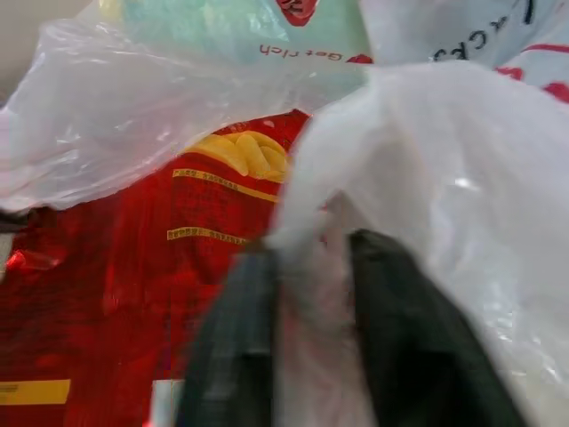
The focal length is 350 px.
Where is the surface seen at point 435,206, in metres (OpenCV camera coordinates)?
(0.043, -0.002, 0.098)

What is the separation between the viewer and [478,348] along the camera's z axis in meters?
0.06

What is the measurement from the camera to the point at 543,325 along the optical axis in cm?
8.5

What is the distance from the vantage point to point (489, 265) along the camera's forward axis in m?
0.09

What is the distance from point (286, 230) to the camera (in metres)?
0.09

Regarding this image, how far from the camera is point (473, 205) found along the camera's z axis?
0.10 meters

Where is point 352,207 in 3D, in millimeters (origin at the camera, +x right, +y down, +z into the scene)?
(20, -2, 96)

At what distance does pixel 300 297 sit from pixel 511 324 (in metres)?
0.05

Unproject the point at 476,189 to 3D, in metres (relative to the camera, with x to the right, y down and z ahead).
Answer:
(0.055, -0.007, 0.098)

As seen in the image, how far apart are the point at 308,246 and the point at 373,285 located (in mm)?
22

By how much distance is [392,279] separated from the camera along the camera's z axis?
0.241ft

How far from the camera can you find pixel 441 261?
92 millimetres

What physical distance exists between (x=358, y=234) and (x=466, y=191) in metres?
0.04

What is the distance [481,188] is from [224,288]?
76mm

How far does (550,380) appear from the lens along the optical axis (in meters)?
0.08

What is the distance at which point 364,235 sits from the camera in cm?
8.4
